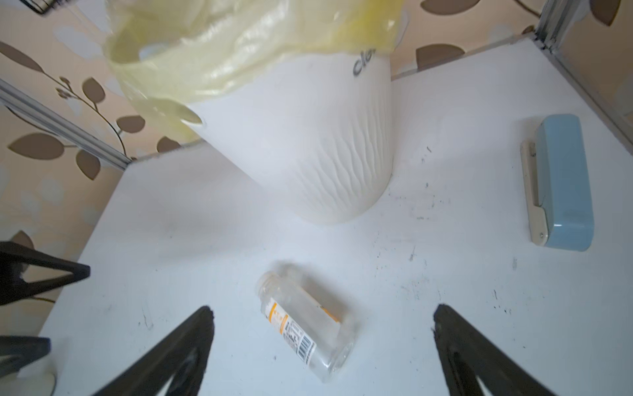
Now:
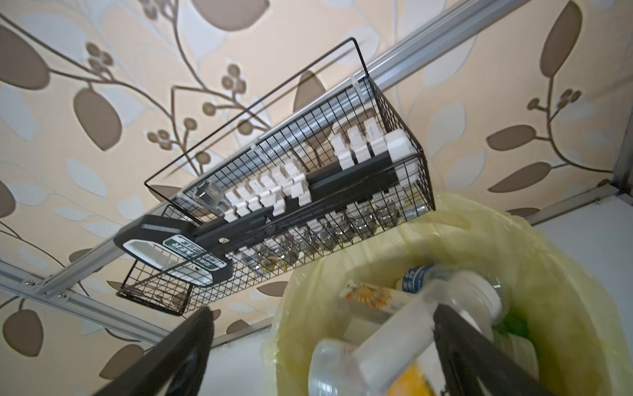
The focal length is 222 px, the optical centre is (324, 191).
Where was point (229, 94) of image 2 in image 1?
out of view
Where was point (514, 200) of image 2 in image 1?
[443, 30]
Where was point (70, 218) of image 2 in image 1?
out of view
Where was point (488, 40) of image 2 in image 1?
out of view
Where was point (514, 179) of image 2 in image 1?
out of view
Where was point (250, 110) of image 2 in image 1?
out of view
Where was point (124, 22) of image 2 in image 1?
out of view
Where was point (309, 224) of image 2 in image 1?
out of view
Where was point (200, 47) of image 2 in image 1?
out of view
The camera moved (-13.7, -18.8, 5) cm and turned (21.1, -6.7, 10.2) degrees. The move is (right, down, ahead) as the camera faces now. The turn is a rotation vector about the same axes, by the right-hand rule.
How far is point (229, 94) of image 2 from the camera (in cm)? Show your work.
Match in image 1: out of view, so can't triangulate
Estimated depth ≈ 31.1 cm
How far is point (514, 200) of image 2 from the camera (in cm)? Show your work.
Match in image 1: (443, 30)
Lens distortion: small, but non-square pixels can throw off triangulation
Estimated depth ≈ 45.5 cm
